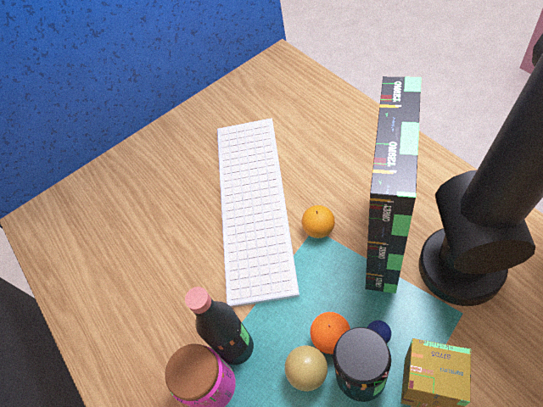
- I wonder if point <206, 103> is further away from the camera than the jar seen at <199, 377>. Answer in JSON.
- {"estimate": true}
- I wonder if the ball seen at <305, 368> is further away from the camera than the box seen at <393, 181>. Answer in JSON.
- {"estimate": true}
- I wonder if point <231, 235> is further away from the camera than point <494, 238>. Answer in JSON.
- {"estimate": true}
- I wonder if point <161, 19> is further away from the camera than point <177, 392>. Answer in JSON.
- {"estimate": true}
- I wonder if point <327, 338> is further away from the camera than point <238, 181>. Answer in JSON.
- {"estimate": false}
